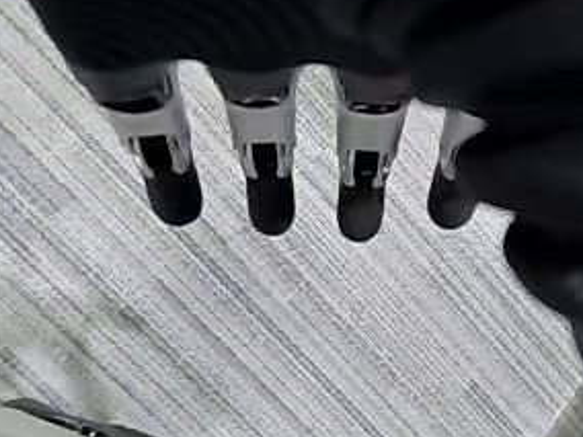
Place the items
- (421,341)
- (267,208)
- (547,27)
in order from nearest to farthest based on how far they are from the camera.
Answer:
(547,27)
(267,208)
(421,341)

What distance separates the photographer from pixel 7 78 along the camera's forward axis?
0.637 m

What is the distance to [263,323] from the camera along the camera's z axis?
65.0 centimetres

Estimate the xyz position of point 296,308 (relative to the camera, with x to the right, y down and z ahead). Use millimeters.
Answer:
(6, 94, 663)

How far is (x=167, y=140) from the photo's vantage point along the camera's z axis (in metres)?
0.168

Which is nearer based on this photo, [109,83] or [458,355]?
[109,83]

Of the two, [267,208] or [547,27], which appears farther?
[267,208]

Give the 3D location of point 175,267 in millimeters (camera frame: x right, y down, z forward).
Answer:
(-110, 50, 638)

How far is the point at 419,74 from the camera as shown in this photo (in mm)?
62

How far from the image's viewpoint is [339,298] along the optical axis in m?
0.679

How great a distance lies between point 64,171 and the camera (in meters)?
0.631

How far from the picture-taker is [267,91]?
0.154m

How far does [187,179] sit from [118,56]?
8.6 cm

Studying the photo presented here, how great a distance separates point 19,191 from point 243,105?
506mm

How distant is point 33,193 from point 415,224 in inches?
15.22

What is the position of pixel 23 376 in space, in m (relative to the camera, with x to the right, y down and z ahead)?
(-0.232, 0.140, 0.578)

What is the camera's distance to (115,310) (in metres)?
0.613

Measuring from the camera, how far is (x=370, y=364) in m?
0.672

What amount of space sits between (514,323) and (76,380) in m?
0.481

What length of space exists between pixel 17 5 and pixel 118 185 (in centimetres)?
18.2

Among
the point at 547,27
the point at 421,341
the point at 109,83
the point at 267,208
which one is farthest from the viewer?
the point at 421,341

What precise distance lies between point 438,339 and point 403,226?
0.438ft

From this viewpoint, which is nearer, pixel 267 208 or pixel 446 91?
pixel 446 91
